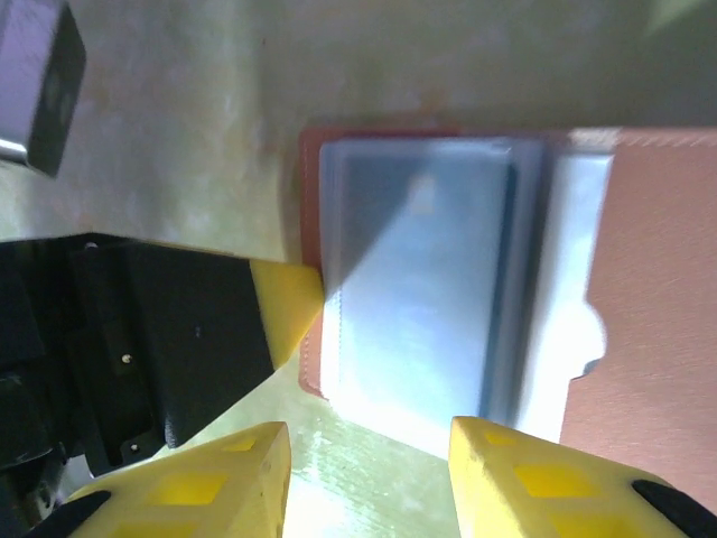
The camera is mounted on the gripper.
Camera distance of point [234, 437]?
8.2 centimetres
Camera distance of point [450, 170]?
12.1 centimetres
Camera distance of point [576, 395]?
12.0 centimetres
